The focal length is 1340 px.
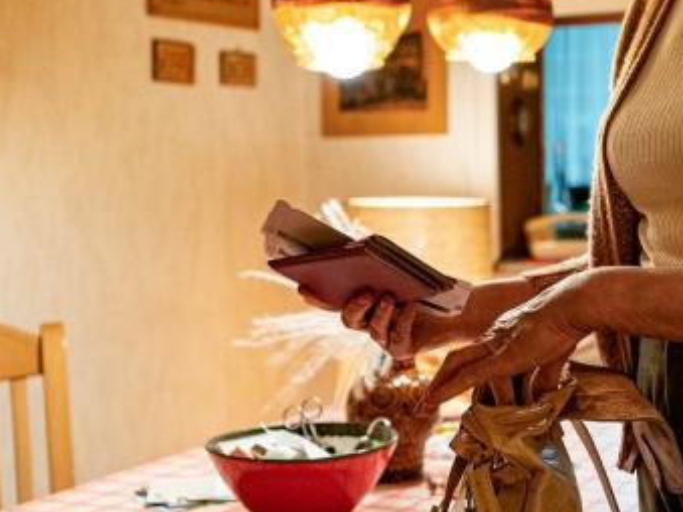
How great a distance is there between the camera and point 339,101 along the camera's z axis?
135 inches

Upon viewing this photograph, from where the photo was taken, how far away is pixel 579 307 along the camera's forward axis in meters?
1.05

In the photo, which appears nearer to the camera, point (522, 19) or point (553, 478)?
point (553, 478)

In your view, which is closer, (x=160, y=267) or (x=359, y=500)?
(x=359, y=500)

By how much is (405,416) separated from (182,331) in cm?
139

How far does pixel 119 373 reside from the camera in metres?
2.99

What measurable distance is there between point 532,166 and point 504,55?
1.50 m

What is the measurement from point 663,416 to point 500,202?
214 cm

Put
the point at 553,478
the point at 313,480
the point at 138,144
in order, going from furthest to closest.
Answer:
the point at 138,144 → the point at 313,480 → the point at 553,478

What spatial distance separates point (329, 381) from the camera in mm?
3478

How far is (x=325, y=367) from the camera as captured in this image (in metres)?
3.46

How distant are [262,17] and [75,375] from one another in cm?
101

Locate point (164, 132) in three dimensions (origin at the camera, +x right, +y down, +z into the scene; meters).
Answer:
(-0.39, -0.28, 3.05)

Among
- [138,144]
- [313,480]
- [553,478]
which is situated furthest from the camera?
[138,144]

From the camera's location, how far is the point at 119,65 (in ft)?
9.57

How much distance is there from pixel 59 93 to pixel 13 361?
0.67 m

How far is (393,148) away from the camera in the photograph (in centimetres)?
336

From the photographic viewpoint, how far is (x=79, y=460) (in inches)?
114

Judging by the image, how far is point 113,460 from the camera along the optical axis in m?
3.00

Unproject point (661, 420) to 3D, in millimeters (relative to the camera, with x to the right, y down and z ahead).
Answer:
(255, 132, 1057)

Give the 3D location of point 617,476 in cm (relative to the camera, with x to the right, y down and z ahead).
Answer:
(39, 31, 188)

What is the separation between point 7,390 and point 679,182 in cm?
192

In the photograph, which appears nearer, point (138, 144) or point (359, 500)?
point (359, 500)
